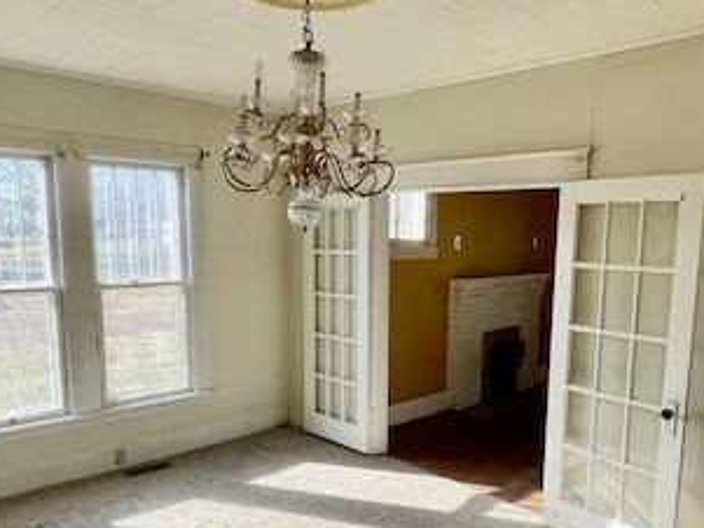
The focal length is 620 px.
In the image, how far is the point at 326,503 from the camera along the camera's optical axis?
12.5 feet

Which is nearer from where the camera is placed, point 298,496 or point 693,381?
point 693,381

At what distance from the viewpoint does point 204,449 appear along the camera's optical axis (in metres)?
4.79

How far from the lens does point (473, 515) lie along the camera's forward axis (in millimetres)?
3637

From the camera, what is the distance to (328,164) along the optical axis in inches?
97.6

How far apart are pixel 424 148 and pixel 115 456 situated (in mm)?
3094

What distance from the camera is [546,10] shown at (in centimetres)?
279

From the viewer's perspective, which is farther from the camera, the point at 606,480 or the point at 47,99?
the point at 47,99

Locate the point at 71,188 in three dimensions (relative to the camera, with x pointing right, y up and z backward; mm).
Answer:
(-1809, 463, -4187)

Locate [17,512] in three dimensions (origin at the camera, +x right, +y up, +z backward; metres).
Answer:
(-2.02, -1.53, -3.71)

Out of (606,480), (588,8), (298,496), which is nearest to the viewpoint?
(588,8)

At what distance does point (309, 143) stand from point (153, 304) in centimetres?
273

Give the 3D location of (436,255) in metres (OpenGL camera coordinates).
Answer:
(0.79, 0.05, -5.72)

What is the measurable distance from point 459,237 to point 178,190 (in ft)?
8.57

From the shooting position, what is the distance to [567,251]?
11.4ft

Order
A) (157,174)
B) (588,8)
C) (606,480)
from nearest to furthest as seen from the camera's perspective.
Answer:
(588,8) → (606,480) → (157,174)

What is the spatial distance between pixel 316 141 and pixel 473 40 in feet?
4.25

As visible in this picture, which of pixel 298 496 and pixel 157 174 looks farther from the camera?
pixel 157 174

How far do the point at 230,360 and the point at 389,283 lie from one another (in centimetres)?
145

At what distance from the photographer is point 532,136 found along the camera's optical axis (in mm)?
3684

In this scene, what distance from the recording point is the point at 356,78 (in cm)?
416

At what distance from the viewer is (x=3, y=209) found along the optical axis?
13.1ft

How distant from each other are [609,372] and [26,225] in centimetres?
367
